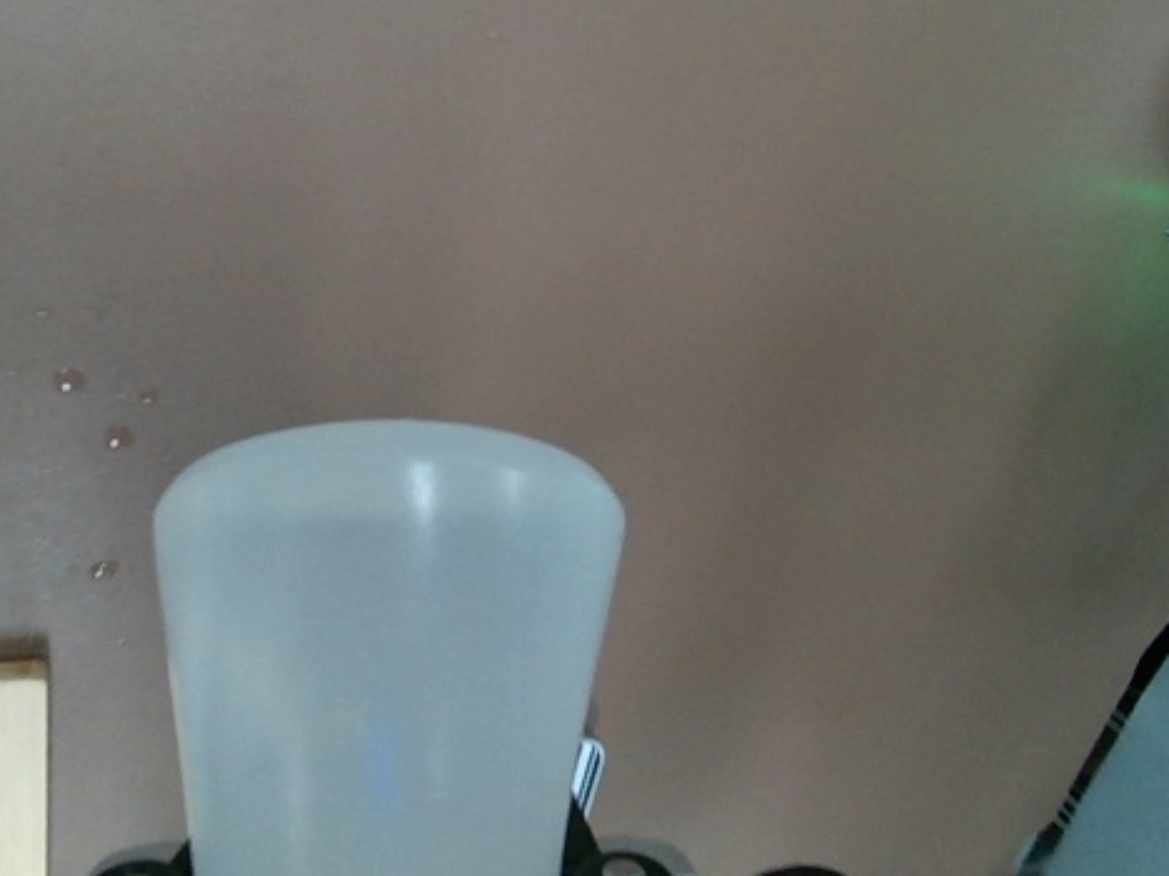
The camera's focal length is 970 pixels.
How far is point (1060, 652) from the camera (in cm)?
75.2
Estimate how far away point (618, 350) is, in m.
0.465
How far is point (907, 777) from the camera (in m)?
0.747
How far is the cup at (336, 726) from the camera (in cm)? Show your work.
Real span: about 5.0 cm
Endpoints: (178, 726), (580, 726)
Apparent span = 580 - 178 = 402 px
Distance = focal length * real span / apparent span = 970 * 5.0 / 402 = 12.1 cm
